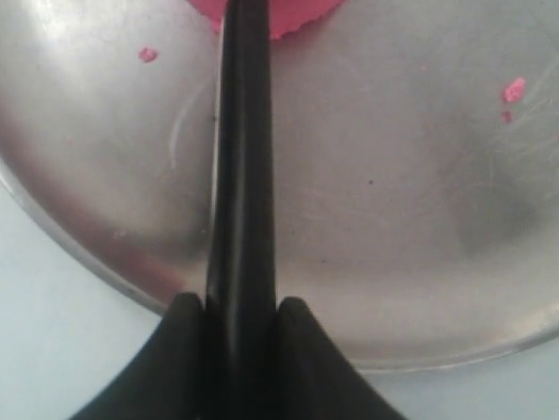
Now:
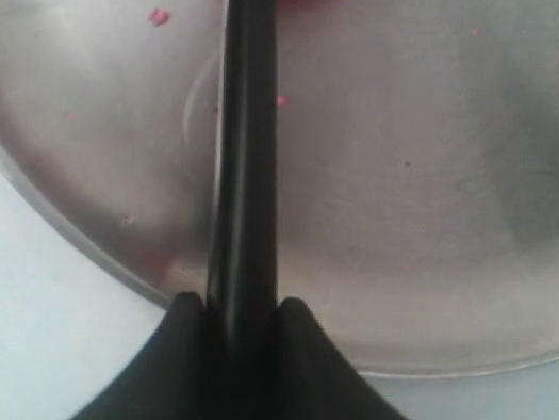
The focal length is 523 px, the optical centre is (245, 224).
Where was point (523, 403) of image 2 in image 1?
[482, 394]
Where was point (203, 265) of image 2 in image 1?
[197, 266]
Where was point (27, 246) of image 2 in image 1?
[37, 250]
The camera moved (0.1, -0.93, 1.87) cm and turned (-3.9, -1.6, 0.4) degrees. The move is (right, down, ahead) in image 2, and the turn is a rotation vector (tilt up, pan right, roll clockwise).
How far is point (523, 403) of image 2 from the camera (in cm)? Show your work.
Match in image 1: (482, 394)
Lens distortion: small
Without the rotation = (482, 394) rotated by (3.9, 1.6, -0.4) degrees = (496, 356)
Disparity in y = 356 - 403 = -47 px
Pixels from centre = 356 - 224 = 132 px
Depth = (focal length * move down - pixels from centre * move ahead) / disparity = (523 * (-0.93) - 132 * 1.87) / (-47) = (-486.39 - 246.84) / (-47) = -733.23 / (-47) = 15.6 cm
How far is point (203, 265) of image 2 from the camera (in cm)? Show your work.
Match in image 1: (197, 266)
Lens distortion: small
Without the rotation = (197, 266) rotated by (3.9, 1.6, -0.4) degrees = (212, 231)
Disparity in y = 231 - 265 = -34 px
Pixels from centre = 231 - 224 = 7 px
Depth = (focal length * move down - pixels from centre * move ahead) / disparity = (523 * (-0.93) - 7 * 1.87) / (-34) = (-486.39 - 13.09) / (-34) = -499.48 / (-34) = 14.7 cm
